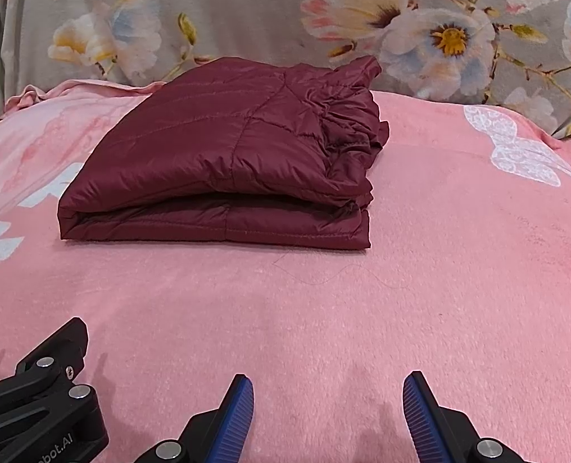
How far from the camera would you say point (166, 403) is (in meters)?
0.138

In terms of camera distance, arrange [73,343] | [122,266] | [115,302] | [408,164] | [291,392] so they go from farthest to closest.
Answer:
[408,164]
[122,266]
[115,302]
[291,392]
[73,343]

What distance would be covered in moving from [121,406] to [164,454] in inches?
3.48

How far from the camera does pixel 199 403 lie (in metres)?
0.138

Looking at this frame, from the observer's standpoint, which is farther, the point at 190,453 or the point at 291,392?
the point at 291,392

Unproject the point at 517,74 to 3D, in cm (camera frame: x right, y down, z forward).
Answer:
(42.5, -33.2, 51.7)

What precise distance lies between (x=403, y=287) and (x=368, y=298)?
2.5 centimetres

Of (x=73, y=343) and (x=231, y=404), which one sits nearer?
(x=231, y=404)

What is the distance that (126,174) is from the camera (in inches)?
8.91

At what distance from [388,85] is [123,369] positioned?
24.84 inches

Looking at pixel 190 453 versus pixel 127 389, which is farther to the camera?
pixel 127 389

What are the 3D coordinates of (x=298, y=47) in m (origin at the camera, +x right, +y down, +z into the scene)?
(0.014, -0.341, 0.578)

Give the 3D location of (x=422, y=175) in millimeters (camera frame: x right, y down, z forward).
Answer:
(143, -64, 349)

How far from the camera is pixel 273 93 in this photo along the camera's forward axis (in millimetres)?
286

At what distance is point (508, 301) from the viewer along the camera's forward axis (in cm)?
18.5

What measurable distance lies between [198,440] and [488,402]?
0.132 metres

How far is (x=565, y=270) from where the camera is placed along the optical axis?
21.1 cm

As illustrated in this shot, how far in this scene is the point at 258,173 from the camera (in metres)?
0.213

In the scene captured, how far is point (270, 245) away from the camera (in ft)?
0.785

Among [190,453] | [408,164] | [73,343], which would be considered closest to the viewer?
[190,453]

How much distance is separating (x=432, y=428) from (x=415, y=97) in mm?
654

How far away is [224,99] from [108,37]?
1.767 ft

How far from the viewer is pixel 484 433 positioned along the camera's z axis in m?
0.115
